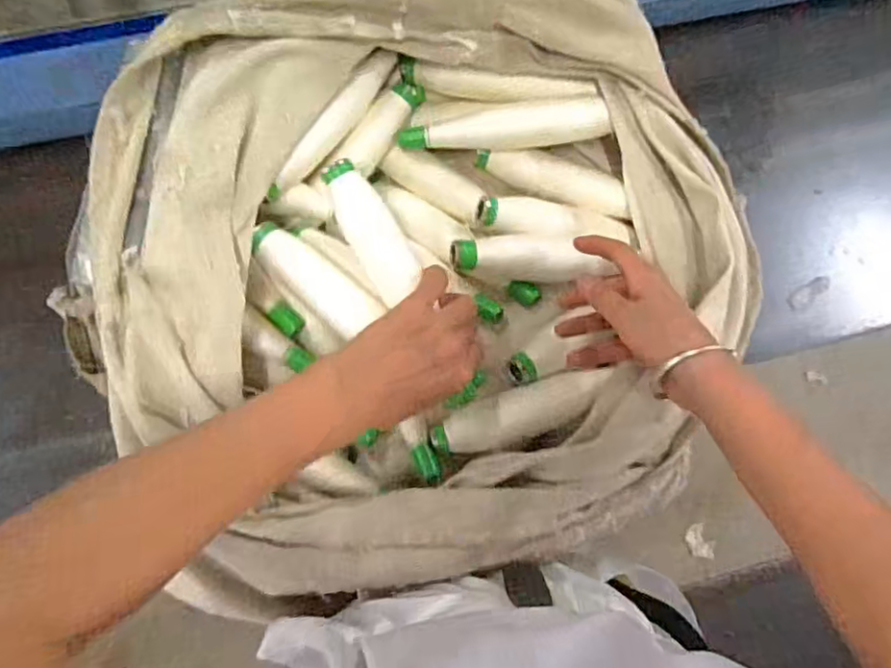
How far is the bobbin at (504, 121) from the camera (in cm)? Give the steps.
Edge pixels: (399, 137), (610, 118)
Physical size ~ 17.8 cm
Size in the image = sqrt((610 - 399)**2 + (137 - 118)**2) = 212 px
Focal length ~ 640 px
Depth = focal length * physical size / size in the image = 640 * 17.8 / 212 = 53.7 cm
